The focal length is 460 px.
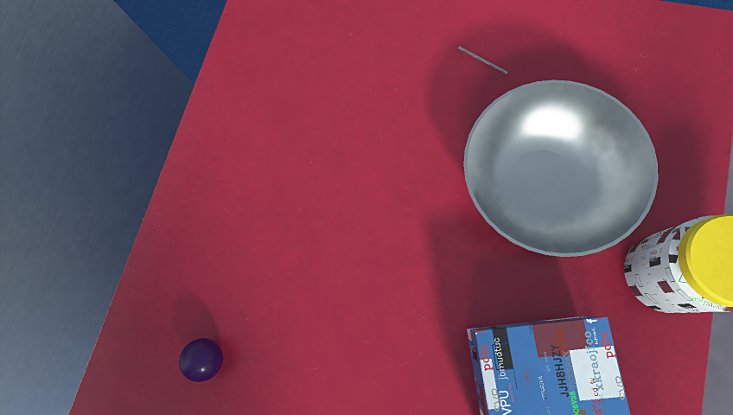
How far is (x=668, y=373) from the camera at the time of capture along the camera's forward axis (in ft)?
1.333

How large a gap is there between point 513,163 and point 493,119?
5.3 centimetres

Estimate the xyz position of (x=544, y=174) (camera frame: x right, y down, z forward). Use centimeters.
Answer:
(17.8, -3.3, 45.7)

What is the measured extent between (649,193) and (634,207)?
18 mm

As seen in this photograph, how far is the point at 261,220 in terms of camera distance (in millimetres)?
484

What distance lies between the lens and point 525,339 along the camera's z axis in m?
0.362

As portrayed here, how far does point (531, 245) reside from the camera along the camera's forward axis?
40.5 cm

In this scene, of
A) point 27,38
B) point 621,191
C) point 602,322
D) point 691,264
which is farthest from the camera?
point 27,38

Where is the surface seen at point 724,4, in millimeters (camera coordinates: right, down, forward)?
(1156, -654, 1475)

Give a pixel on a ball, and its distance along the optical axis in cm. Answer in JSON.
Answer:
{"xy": [200, 360], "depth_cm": 41.8}

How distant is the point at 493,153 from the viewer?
1.501 ft

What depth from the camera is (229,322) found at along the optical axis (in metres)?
0.462

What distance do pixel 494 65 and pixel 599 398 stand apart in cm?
33.4

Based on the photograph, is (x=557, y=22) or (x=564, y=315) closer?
(x=564, y=315)

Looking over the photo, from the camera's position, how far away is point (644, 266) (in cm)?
38.7

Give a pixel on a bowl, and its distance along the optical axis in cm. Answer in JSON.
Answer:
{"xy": [561, 168], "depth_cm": 45.7}

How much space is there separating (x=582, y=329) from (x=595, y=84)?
0.865ft

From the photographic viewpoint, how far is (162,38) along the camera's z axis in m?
1.693

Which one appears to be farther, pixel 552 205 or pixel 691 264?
pixel 552 205
